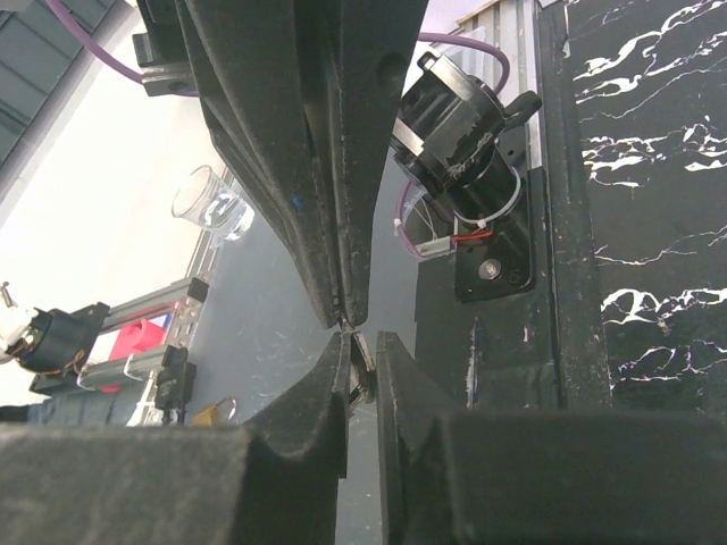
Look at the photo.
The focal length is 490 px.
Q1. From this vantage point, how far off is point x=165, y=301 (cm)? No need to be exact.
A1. Its depth is about 76 cm.

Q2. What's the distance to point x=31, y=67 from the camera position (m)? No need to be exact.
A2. The depth is 2.01 m.

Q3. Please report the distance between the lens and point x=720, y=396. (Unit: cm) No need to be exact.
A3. 27 cm from the camera.

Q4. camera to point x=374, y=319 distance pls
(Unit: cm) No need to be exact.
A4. It's roughly 48 cm from the lens.

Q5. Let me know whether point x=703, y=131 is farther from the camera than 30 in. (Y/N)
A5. N.

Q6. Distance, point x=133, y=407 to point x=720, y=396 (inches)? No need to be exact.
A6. ~28 in

